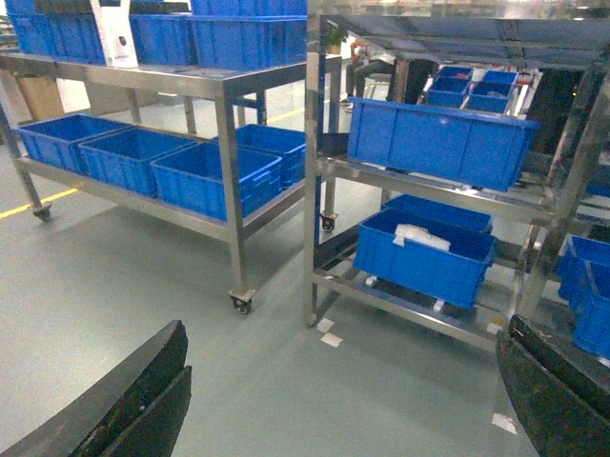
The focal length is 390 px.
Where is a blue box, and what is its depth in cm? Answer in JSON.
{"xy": [452, 276], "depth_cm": 119.1}
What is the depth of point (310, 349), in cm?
138.4
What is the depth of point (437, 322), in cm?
115.0
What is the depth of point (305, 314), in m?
1.455
